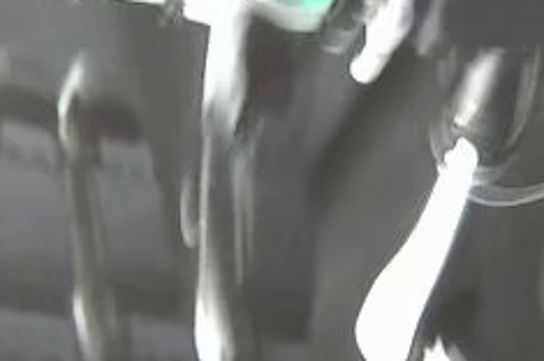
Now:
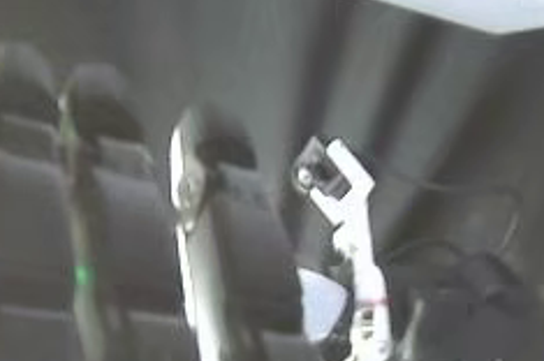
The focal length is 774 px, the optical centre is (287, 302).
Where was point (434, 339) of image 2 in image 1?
[464, 18]
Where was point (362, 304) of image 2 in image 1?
out of view
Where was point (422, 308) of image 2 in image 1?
out of view
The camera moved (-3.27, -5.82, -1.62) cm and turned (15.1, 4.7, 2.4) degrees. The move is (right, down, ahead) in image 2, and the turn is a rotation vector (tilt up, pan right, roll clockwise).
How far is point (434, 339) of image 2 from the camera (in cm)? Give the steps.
Match in image 1: (464, 18)
Lens distortion: small
Corrected for the turn = (464, 18) rotated by (-15.1, -4.7, -2.4) degrees = (383, 231)
Shift in y = 231 − 339 = -108 px
Pixels from centre = 231 − 302 = -71 px
Depth = (focal length × move down − pixels from centre × move ahead) ÷ shift = (774 × (-5.82) − (-71) × (-1.62)) ÷ (-108) = (-4504.68 − 115.02) ÷ (-108) = -4619.7 ÷ (-108) = 42.8 cm
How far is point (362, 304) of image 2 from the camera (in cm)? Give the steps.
Match in image 1: out of view, so can't triangulate
Depth ≈ 43.0 cm
